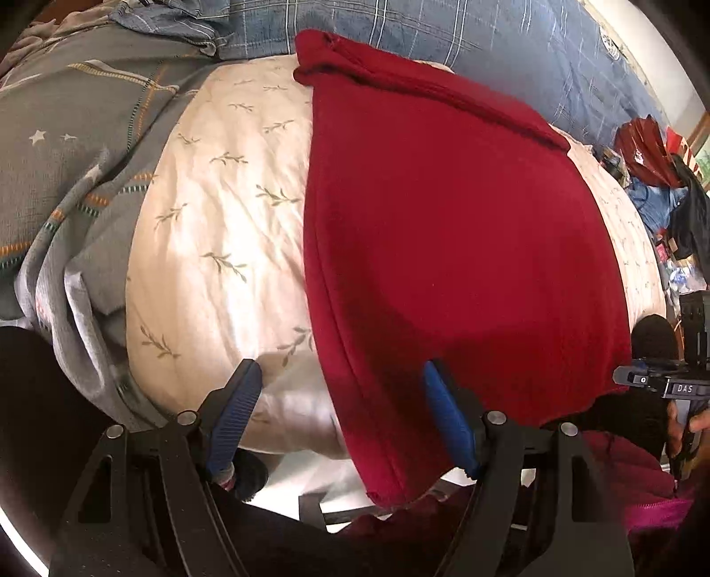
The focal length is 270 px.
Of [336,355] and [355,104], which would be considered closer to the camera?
[336,355]

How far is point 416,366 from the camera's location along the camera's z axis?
111 mm

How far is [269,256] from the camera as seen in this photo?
12.4 centimetres

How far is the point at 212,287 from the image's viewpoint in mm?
116

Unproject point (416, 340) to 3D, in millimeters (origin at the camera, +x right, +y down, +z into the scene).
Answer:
(32, 22, 116)

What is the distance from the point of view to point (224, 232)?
0.125 meters

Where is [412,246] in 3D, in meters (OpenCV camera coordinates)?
(0.035, -0.022, 0.134)

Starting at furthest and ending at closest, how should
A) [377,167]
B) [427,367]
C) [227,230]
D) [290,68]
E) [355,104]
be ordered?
[290,68]
[355,104]
[377,167]
[227,230]
[427,367]

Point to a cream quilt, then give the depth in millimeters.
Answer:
[213,231], 125 millimeters

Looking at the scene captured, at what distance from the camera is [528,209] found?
0.551ft

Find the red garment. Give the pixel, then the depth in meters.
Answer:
[443, 231], 0.142 meters

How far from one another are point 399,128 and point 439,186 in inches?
2.44

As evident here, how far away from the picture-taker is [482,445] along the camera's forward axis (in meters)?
0.062

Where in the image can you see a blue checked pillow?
(443, 31)

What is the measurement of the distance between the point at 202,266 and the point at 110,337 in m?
0.064

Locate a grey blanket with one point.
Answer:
(75,147)

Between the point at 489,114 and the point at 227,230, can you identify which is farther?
the point at 489,114

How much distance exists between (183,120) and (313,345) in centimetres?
21.8

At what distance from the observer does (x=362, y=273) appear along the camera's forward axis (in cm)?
12.1

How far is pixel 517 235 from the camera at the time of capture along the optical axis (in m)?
0.153

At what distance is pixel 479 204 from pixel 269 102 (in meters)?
0.181
